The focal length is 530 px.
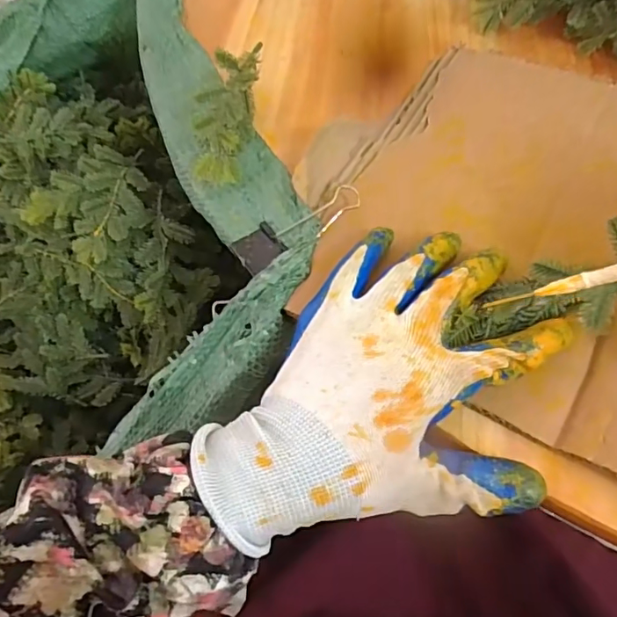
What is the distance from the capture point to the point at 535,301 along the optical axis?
0.284 metres

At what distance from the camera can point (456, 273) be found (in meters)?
0.277

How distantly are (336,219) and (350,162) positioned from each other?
0.055 m

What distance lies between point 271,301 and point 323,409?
8.8 centimetres

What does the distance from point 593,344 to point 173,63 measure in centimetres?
36.1

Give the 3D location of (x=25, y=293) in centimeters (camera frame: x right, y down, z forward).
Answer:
(-27.3, -1.4, 51.0)

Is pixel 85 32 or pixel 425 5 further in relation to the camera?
pixel 85 32

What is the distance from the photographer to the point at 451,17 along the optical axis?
0.429m

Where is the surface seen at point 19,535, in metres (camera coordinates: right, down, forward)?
(-0.113, 0.089, 0.208)

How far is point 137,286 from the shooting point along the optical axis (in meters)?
0.469

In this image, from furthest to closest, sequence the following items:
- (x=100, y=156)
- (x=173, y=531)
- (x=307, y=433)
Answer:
1. (x=100, y=156)
2. (x=307, y=433)
3. (x=173, y=531)

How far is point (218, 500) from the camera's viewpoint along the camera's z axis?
0.740ft

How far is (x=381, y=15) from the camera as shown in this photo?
1.422ft

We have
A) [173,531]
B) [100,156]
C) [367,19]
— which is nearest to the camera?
[173,531]

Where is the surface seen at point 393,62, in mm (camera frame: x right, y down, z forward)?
(65, -189, 408)

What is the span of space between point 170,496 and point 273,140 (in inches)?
9.92

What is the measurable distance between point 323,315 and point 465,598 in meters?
0.312

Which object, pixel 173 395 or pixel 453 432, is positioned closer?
pixel 453 432

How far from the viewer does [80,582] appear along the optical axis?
0.209 metres

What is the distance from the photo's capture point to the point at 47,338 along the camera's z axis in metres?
0.497

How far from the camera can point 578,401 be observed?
0.270 metres

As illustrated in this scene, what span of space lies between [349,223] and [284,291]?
60mm
